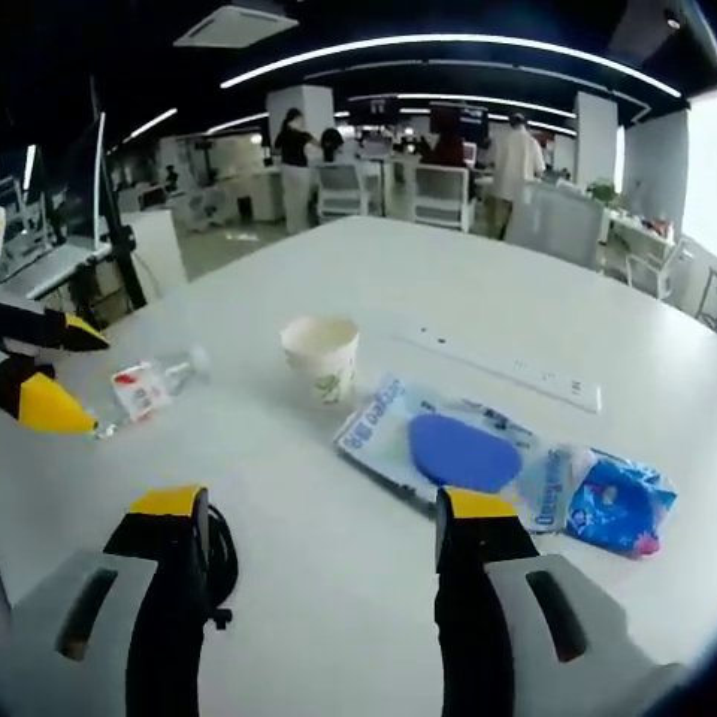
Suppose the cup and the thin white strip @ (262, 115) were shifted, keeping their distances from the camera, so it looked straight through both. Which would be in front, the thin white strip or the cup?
the cup
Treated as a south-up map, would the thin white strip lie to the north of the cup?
no
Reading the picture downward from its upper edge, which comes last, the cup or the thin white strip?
the cup
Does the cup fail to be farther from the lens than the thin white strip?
yes
